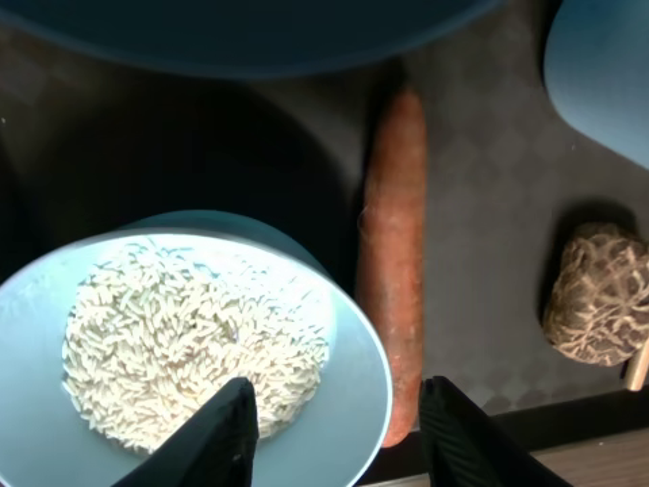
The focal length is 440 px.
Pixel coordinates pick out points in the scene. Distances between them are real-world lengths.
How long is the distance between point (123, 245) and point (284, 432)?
94 millimetres

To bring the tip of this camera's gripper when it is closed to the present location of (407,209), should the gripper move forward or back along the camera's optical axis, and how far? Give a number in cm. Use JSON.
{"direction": "forward", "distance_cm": 4.4}

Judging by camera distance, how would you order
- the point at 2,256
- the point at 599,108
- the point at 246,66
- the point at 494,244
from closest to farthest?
1. the point at 246,66
2. the point at 599,108
3. the point at 2,256
4. the point at 494,244

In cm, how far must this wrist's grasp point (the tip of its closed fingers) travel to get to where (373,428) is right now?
5.4

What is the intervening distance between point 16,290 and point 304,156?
0.090 metres

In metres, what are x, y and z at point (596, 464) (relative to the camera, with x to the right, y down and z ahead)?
(0.149, 0.121, 0.233)

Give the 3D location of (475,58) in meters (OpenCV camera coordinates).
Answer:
(0.049, -0.060, 0.140)

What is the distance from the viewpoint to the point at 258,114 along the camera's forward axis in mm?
141

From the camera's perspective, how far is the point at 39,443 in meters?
0.141

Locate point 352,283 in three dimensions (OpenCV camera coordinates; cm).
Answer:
(1.1, 1.5, 16.9)

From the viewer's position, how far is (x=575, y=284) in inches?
6.16

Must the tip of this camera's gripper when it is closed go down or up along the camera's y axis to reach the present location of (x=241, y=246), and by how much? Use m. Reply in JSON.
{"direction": "up", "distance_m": 0.033}

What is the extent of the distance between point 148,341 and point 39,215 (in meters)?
0.055

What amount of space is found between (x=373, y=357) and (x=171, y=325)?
71mm

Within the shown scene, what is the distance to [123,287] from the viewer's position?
0.497ft

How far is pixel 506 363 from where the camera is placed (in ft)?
0.631

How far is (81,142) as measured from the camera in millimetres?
140

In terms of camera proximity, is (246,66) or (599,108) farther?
(599,108)

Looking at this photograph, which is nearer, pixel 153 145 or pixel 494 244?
pixel 153 145

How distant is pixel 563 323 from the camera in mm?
164

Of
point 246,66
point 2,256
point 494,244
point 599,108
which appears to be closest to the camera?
point 246,66

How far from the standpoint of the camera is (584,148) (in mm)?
155

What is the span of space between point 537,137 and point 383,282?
0.075 meters

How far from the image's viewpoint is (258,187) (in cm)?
15.1

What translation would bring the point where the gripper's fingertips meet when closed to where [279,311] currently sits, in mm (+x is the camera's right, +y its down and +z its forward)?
(-19, -9, 68)

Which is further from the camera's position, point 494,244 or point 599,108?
point 494,244
